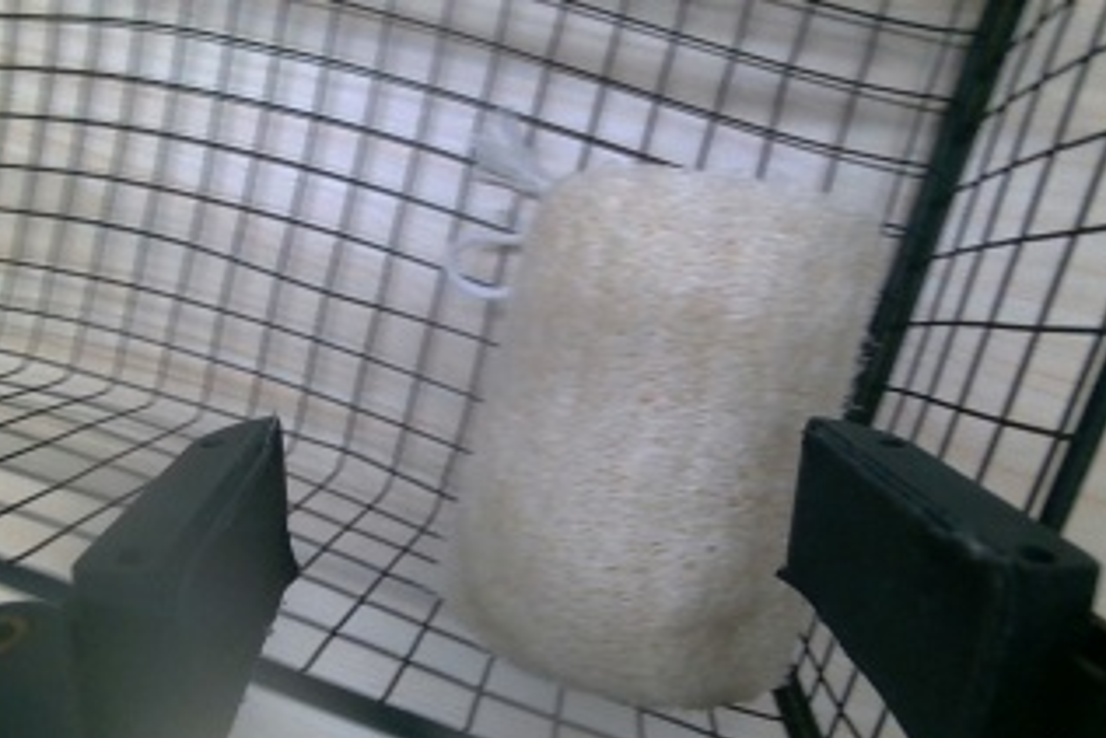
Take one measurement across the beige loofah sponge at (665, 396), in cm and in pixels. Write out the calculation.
Physical size ≈ 7.8 cm
Endpoints: (599, 693), (716, 175)
Size in the image = √((716 − 599)² + (693 − 175)²) = 531 px
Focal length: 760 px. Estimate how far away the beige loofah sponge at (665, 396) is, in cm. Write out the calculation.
Distance = focal length × physical size / size in the image = 760 × 7.8 / 531 = 11.2 cm
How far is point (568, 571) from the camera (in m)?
0.11
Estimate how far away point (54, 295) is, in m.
0.20
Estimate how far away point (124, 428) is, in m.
0.20
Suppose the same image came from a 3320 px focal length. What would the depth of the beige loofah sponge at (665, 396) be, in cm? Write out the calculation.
Distance = focal length × physical size / size in the image = 3320 × 7.8 / 531 = 48.8 cm
